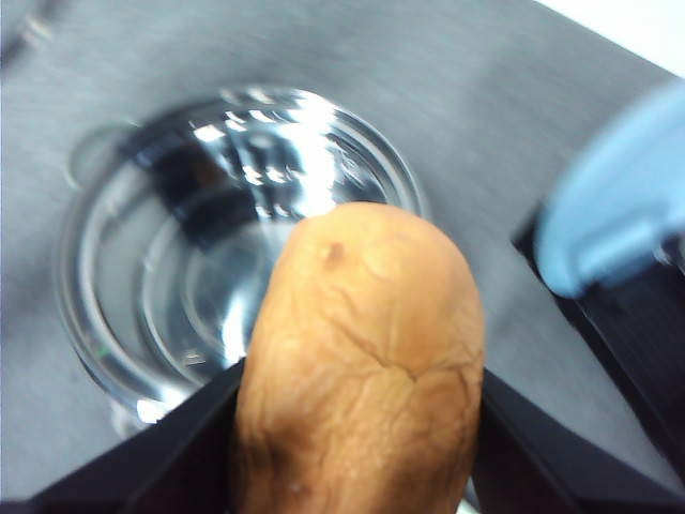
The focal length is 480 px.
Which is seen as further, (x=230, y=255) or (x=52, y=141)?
(x=52, y=141)

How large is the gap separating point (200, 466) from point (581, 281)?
1.297ft

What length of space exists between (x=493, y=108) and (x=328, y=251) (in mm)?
477

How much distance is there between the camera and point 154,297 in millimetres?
392

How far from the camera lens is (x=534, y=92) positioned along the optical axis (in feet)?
1.738

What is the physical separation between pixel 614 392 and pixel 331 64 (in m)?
0.429

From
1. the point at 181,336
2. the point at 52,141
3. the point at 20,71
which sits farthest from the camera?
the point at 20,71

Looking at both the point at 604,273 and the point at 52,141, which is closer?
the point at 604,273

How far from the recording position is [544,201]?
1.570ft

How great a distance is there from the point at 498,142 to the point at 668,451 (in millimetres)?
314

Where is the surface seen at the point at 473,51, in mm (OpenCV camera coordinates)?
(138, -230, 550)

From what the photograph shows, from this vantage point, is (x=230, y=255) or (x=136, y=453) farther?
(x=230, y=255)

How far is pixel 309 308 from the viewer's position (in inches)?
3.58

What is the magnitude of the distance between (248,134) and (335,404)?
32.6 cm

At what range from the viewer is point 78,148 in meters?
0.492

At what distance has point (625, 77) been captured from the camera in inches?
21.28

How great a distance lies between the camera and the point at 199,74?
1.740 ft

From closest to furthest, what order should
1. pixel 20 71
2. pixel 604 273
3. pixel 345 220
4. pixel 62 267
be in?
pixel 345 220, pixel 62 267, pixel 604 273, pixel 20 71

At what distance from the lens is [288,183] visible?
416 millimetres

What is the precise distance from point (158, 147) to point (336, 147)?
0.132 meters

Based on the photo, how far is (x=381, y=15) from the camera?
568mm

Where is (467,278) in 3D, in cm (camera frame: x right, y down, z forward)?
(2.5, 0.5, 10.6)

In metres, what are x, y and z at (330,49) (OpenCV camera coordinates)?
(-0.024, -0.232, 0.547)
